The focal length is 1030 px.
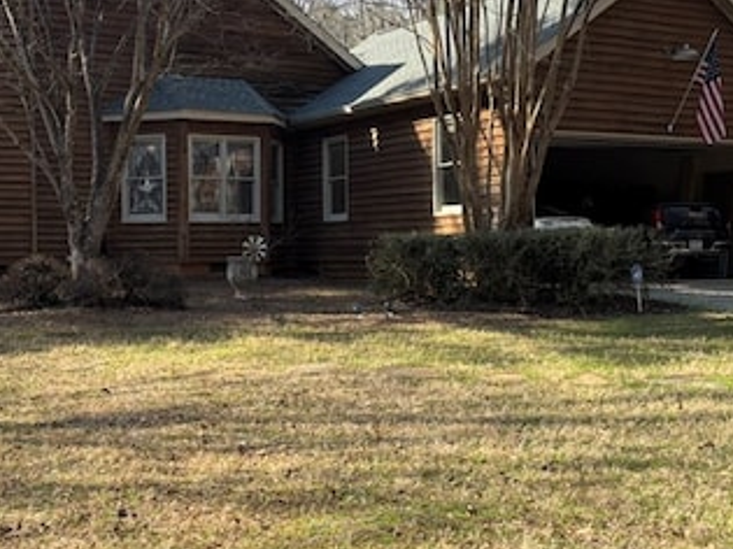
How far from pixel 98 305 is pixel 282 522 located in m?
7.76

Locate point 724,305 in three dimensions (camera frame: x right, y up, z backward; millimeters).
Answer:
(4043, -352, -12340)

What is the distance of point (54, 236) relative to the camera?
641 inches

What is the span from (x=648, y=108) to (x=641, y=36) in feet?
3.56

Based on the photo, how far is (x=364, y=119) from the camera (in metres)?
16.9

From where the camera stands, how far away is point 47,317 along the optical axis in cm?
1062

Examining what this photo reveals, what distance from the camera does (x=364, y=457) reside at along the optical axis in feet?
16.7

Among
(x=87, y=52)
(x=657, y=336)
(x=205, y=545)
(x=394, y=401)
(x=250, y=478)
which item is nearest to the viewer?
(x=205, y=545)

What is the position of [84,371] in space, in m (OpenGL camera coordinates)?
(-2.12, -0.73, -7.57)

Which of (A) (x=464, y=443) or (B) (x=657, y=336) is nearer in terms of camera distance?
(A) (x=464, y=443)

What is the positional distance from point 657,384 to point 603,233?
12.2 feet

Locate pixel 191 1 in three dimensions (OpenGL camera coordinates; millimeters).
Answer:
(-2061, 3230, -11944)

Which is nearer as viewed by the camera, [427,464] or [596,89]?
[427,464]

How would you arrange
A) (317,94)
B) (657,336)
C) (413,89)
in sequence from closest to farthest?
1. (657,336)
2. (413,89)
3. (317,94)

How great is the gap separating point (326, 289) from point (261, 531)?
10.8 m

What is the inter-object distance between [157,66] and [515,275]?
448 centimetres

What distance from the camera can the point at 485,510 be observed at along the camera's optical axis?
420 centimetres

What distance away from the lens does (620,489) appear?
4.57m

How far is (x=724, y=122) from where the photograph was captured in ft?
55.1

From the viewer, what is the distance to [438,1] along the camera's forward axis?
12.6 meters

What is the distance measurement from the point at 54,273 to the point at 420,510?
27.8ft

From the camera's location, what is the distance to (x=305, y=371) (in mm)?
7654
